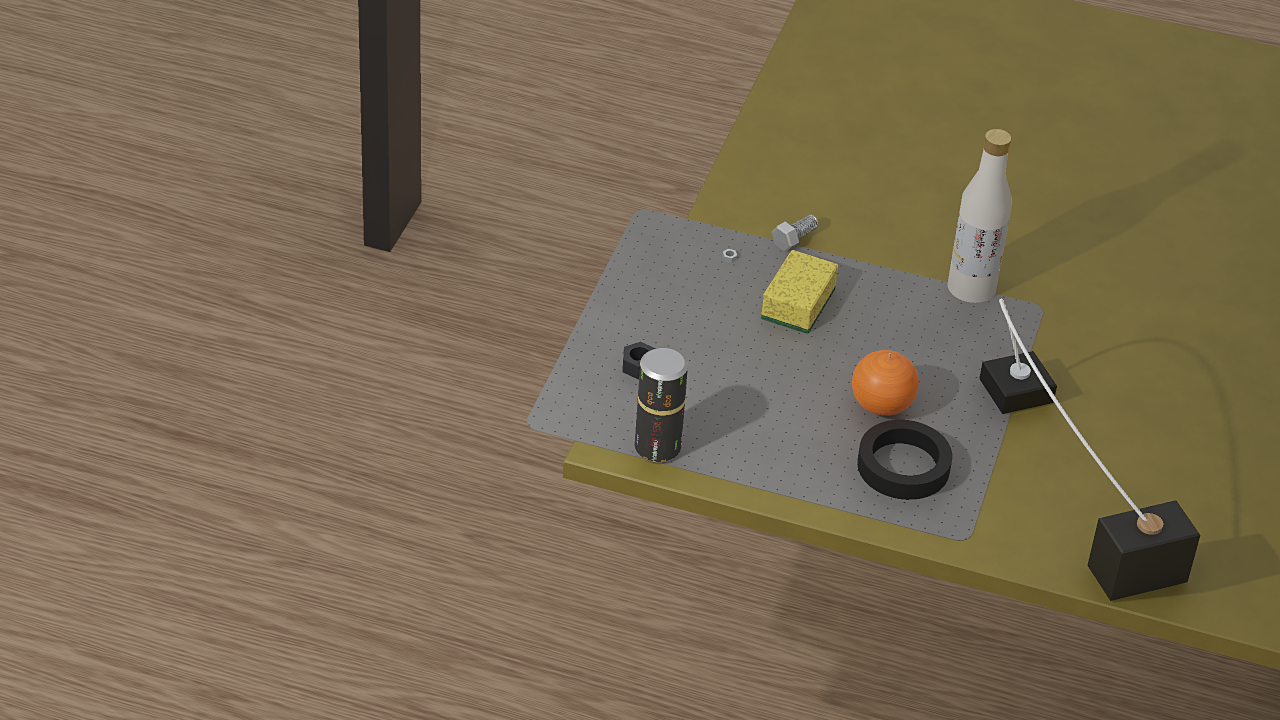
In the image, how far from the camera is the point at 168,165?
4.767 m

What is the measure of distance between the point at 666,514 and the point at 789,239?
97.7 cm

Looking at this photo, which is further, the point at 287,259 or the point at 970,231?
the point at 287,259

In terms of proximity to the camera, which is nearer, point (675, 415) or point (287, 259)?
point (675, 415)

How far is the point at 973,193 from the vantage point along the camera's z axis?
317.8 cm

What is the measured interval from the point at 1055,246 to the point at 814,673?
35.15 inches

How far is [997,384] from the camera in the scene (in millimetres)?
3119

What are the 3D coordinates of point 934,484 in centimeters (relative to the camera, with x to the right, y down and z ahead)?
(33.0, 14.0, 301.0)

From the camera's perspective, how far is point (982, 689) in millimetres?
3956

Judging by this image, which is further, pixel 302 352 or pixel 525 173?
pixel 525 173

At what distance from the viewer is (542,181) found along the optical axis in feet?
15.708

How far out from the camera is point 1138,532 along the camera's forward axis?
2884 millimetres

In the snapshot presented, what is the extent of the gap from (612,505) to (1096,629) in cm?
76.7

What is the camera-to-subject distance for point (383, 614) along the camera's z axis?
4005 millimetres

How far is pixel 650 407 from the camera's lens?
2978 mm

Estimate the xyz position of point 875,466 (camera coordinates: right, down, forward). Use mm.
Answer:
(264, 120, 3016)

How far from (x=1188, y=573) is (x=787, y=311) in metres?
0.581
